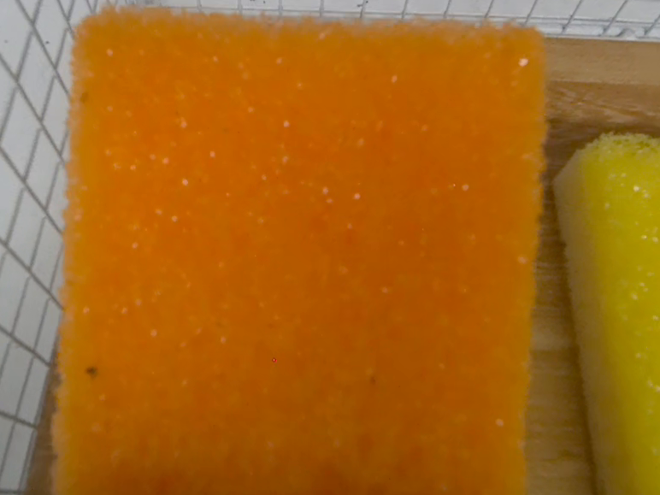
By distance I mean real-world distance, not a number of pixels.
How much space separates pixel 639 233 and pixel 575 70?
0.062 m

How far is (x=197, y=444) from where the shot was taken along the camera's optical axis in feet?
0.250

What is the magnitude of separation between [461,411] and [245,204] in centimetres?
3.9

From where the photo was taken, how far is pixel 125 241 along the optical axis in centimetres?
7.6

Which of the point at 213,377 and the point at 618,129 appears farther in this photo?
the point at 618,129

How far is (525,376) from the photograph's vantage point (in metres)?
0.083

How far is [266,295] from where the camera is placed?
0.077 m

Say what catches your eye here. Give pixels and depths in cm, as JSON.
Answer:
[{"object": "orange sponge", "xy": [299, 300], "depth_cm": 7.8}]

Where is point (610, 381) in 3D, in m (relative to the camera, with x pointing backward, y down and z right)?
(-0.126, 0.026, 0.057)

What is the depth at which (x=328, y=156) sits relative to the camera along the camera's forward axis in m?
0.078

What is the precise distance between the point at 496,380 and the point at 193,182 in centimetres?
4.8

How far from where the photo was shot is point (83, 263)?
7.6cm

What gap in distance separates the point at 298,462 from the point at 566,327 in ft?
0.295

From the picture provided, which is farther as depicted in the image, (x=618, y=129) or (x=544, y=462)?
(x=618, y=129)

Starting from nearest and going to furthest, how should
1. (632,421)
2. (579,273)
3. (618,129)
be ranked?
(632,421)
(579,273)
(618,129)

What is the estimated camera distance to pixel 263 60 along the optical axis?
7.8 cm

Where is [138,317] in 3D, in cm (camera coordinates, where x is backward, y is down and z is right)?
(-7.6, 0.9, -2.6)

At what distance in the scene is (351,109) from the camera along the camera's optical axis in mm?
79
